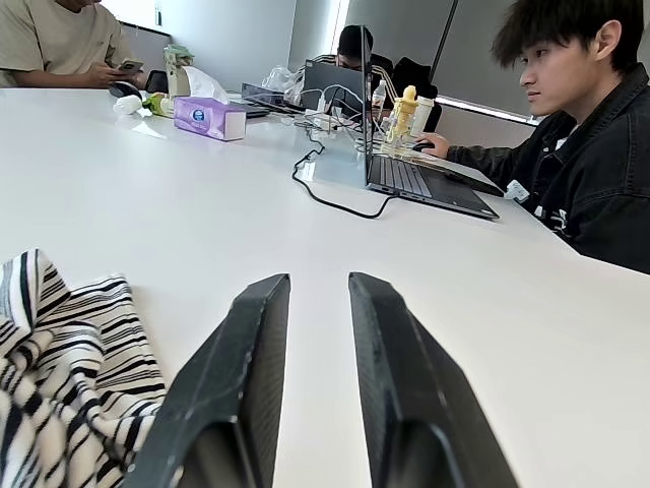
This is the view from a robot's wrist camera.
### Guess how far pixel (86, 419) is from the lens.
13.5 centimetres.

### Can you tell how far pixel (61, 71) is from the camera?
109.2 centimetres.

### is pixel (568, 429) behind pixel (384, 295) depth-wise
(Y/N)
Y.

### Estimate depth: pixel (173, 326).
20.2 centimetres.

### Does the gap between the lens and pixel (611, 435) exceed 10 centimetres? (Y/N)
Y.

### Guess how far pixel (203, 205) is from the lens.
36.4 centimetres.

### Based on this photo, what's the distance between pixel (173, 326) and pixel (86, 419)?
7.2 centimetres.

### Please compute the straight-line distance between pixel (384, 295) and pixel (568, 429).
21.6 centimetres.

